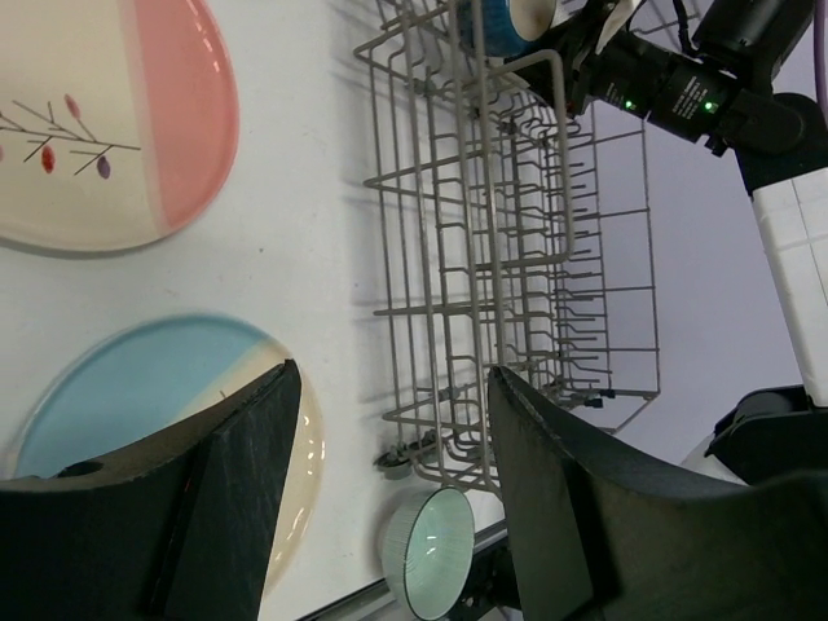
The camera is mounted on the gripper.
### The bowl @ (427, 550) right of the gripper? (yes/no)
yes

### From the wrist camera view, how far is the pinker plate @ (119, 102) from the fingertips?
257 millimetres

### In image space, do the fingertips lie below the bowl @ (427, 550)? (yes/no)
no

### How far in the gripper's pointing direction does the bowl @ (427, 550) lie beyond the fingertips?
50 millimetres

